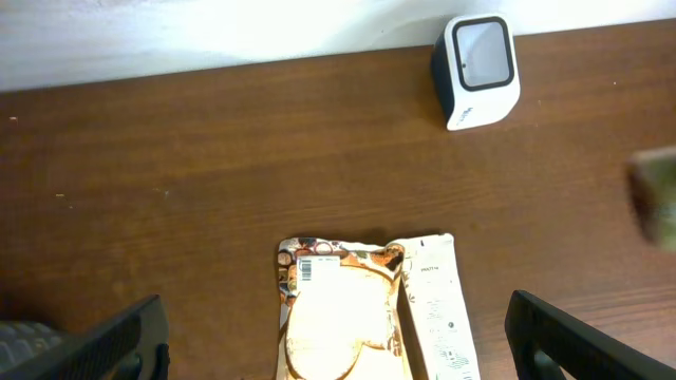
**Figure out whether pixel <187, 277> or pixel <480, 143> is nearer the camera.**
Should be pixel <187, 277>.

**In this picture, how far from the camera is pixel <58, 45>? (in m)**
I'd say 0.396 metres.

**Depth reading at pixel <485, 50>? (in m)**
Its depth is about 0.421 metres.

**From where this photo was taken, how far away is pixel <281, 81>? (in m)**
That's 0.479 metres.

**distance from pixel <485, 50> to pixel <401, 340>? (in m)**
Close to 0.359 metres.

